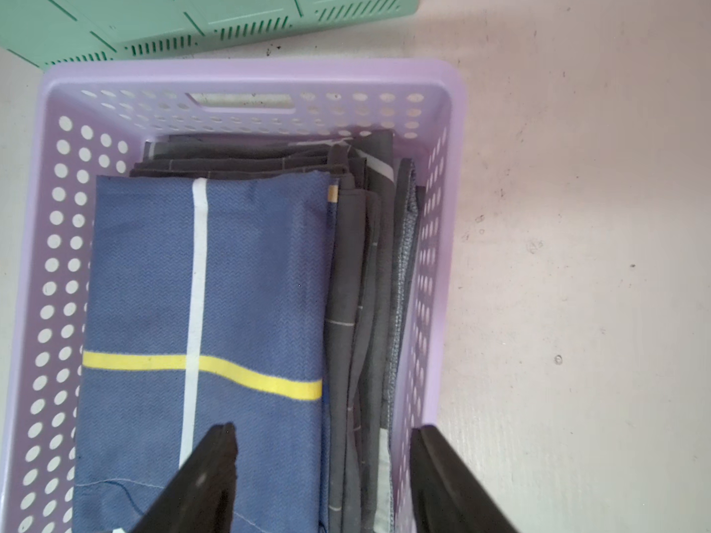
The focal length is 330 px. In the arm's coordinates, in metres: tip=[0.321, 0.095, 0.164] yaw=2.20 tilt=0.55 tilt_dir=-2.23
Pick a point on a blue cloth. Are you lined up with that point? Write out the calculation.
Blue cloth: at (271, 219)
Spot straight below the gripper: (363, 366)
Offset right in the image ≈ -0.047 m
Offset up in the image ≈ 0.074 m
Image right, in the arm's axes = (cos(yaw), sin(yaw)) = (cos(2.20), sin(2.20)) = (-0.589, 0.808)
Image up, in the arm's axes = (-sin(yaw), cos(yaw)) = (-0.808, -0.589)
Move = offset right × image right + offset up × image up = -0.047 × (-0.589, 0.808) + 0.074 × (-0.808, -0.589) = (-0.032, -0.082) m
New position = tip + move = (0.321, 0.095) + (-0.032, -0.082) = (0.289, 0.013) m
Length of the move = √((-0.032)² + (-0.082)²) = 0.088 m
Lined up (within 0.02 m)? 0.088 ≥ 0.02, so no
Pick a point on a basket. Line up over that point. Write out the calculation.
Basket: at (79, 8)
Spot straight below the gripper: (363, 366)
Offset right in the image ≈ -0.202 m
Offset up in the image ≈ 0.222 m
Image right, in the arm's axes = (cos(yaw), sin(yaw)) = (cos(2.20), sin(2.20)) = (-0.589, 0.808)
Image up, in the arm's axes = (-sin(yaw), cos(yaw)) = (-0.808, -0.589)
Move = offset right × image right + offset up × image up = -0.202 × (-0.589, 0.808) + 0.222 × (-0.808, -0.589) = (-0.060, -0.294) m
New position = tip + move = (0.321, 0.095) + (-0.060, -0.294) = (0.261, -0.199) m
Length of the move = √((-0.060)² + (-0.294)²) = 0.300 m
Lined up to begin with (within 0.02 m)? 0.300 ≥ 0.02, so no
